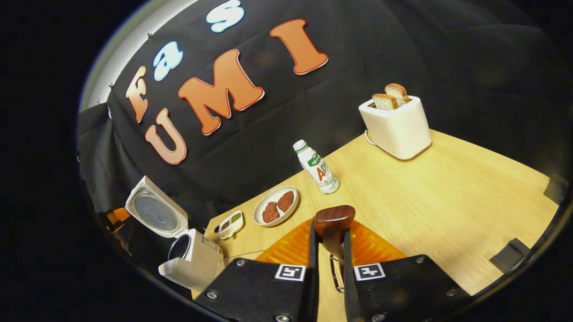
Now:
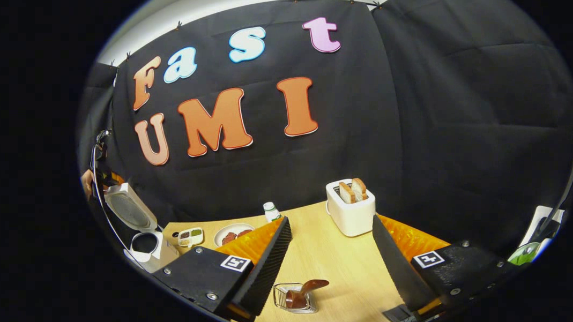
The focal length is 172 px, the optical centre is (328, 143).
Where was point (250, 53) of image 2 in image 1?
[231, 20]
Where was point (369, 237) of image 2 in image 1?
[432, 153]
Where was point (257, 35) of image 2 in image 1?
[231, 5]
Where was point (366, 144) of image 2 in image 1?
[386, 67]
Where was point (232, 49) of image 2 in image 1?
[212, 24]
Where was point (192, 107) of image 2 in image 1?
[192, 86]
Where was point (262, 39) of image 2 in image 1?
[238, 6]
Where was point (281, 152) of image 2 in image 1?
[299, 93]
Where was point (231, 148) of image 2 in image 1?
[245, 108]
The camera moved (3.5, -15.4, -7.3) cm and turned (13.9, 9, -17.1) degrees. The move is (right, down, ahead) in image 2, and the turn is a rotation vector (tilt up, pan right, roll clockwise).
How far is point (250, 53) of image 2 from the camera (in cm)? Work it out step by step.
Same point in image 1: (231, 20)
Lens distortion: too large to triangulate
Depth by eye ≈ 66.3 cm
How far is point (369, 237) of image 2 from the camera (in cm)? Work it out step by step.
Same point in image 1: (432, 153)
Lens distortion: too large to triangulate
Depth by eye ≈ 49.2 cm
